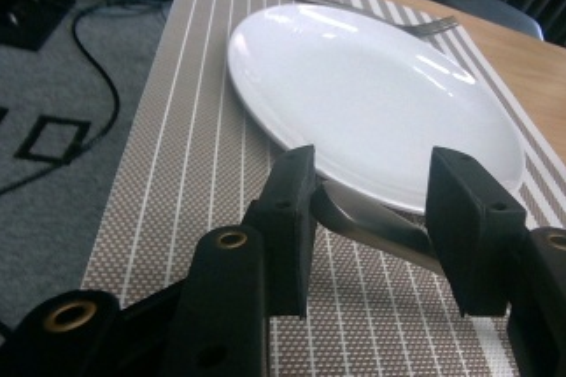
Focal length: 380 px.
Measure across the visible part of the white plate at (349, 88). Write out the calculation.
True size ≈ 19.2 cm
Edges: (231, 37), (519, 181)
Size in pixels = √((519 - 231)² + (181 - 37)²) = 322 px
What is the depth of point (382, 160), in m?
0.22
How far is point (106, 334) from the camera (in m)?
0.05
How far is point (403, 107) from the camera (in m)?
0.27
